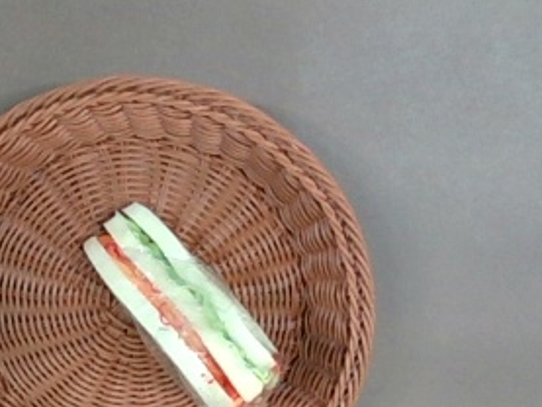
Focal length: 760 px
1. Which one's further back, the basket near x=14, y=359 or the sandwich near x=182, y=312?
basket
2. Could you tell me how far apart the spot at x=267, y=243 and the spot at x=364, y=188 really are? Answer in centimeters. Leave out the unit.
7.8
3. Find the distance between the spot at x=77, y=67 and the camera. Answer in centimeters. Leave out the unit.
49.1
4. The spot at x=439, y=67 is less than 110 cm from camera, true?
Yes.
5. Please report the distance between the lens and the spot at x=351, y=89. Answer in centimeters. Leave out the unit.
51.5
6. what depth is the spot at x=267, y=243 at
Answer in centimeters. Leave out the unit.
50.3
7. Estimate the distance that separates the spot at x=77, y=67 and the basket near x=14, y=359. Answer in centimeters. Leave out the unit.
19.9
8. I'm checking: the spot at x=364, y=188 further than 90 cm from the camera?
No.
